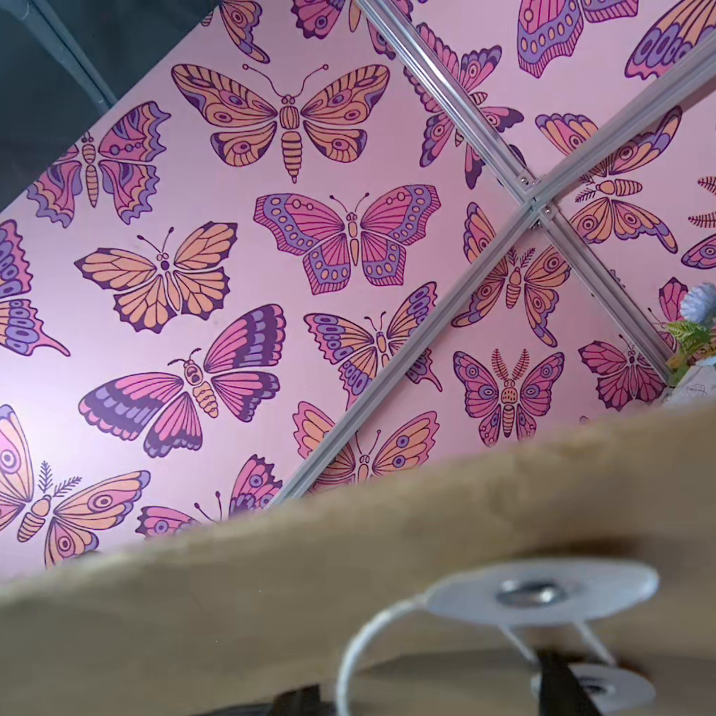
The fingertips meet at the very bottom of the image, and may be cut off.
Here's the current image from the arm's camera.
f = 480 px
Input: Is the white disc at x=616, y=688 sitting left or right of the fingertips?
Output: Right.
